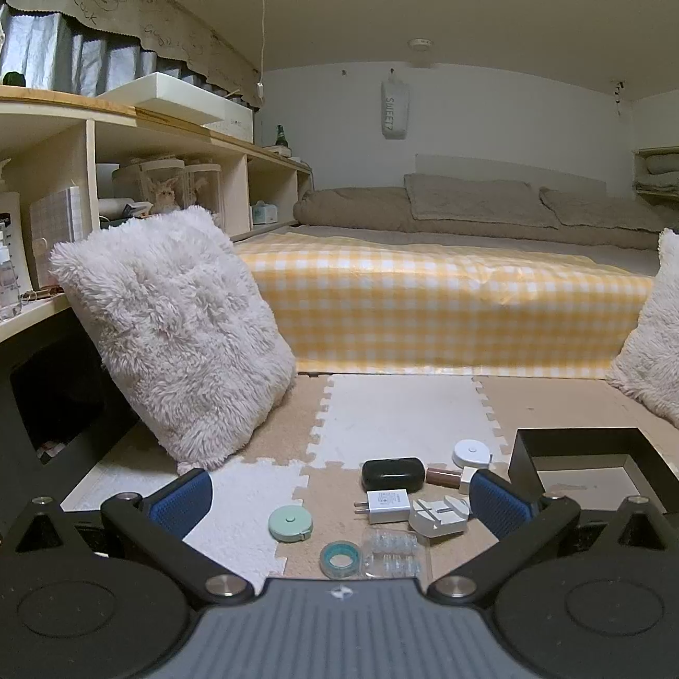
(1) After turning the image 90 degrees counterclockwise, is the brown tube above or below the mint round tape measure?
Solution: above
(2) Reading across the image the way English is read, which one comes later, the teal tape roll or the brown tube?
Solution: the brown tube
(3) If this image were shown on a transparent display and viewed from its front, is the mint round tape measure to the left or right of the white round tape?
Solution: left
(4) Is the white round tape closer to the image's right edge than to its left edge?
Solution: yes
